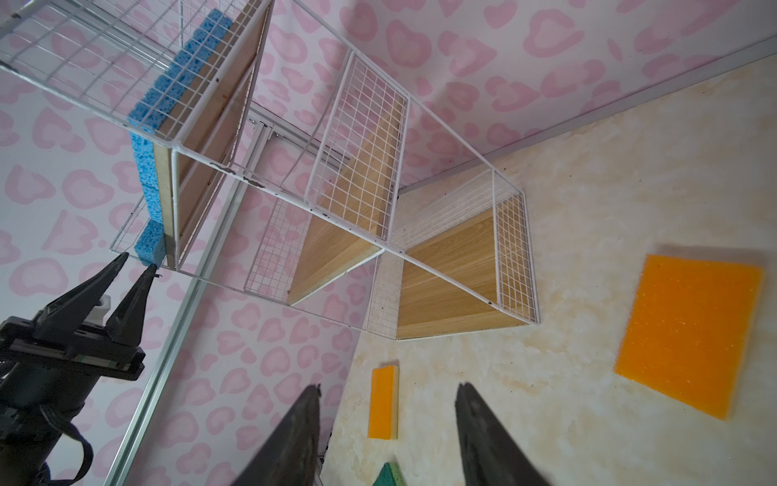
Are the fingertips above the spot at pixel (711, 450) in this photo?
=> Yes
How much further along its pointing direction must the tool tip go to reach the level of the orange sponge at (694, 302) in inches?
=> 5 inches
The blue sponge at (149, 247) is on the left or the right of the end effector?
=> Left
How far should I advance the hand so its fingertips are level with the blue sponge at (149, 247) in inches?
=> 7 inches
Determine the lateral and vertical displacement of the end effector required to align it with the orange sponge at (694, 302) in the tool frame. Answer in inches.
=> Right by 10 inches; down by 2 inches
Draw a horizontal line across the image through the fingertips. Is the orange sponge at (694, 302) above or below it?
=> Above
